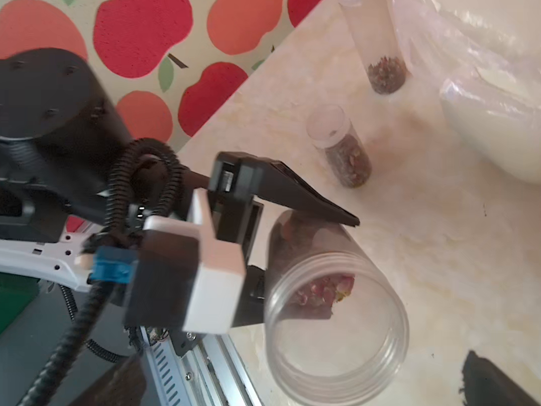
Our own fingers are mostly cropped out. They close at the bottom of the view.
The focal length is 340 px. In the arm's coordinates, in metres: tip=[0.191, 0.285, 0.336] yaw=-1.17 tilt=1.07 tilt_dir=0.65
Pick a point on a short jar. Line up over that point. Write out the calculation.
Short jar: at (341, 147)
Going straight down, the gripper lands at: (366, 391)
Offset right in the picture ≈ -0.050 m
Offset up in the picture ≈ 0.253 m
Picture right, in the arm's axes = (cos(yaw), sin(yaw)) = (cos(-1.17), sin(-1.17)) = (0.390, -0.921)
Picture up, in the arm's axes = (-sin(yaw), cos(yaw)) = (0.921, 0.390)
Move = offset right * picture right + offset up * picture up = -0.050 * (0.390, -0.921) + 0.253 * (0.921, 0.390) = (0.214, 0.145) m
Target = tip + move = (0.191, 0.285) + (0.214, 0.145) = (0.405, 0.430) m
Length of the move = sqrt(0.214^2 + 0.145^2) = 0.258 m
Lined up already (within 0.02 m)? 0.258 >= 0.02, so no
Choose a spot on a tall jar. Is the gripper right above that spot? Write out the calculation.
Tall jar: at (372, 38)
Going straight down, the gripper lands at: (366, 391)
Offset right in the picture ≈ 0.009 m
Offset up in the picture ≈ 0.393 m
Picture right, in the arm's axes = (cos(yaw), sin(yaw)) = (cos(-1.17), sin(-1.17)) = (0.390, -0.921)
Picture up, in the arm's axes = (-sin(yaw), cos(yaw)) = (0.921, 0.390)
Move = offset right * picture right + offset up * picture up = 0.009 * (0.390, -0.921) + 0.393 * (0.921, 0.390) = (0.365, 0.145) m
Target = tip + move = (0.191, 0.285) + (0.365, 0.145) = (0.556, 0.430) m
Length of the move = sqrt(0.365^2 + 0.145^2) = 0.393 m
Lined up (within 0.02 m)? 0.393 >= 0.02, so no
